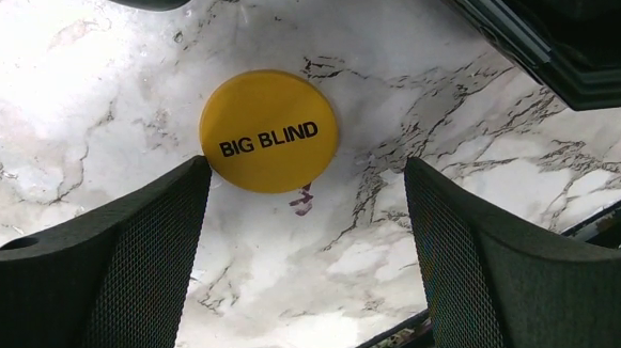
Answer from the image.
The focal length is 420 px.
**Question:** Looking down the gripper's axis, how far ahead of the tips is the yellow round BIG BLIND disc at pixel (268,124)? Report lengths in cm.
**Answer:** about 0.7 cm

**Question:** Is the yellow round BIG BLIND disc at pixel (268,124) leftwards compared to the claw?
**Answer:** yes

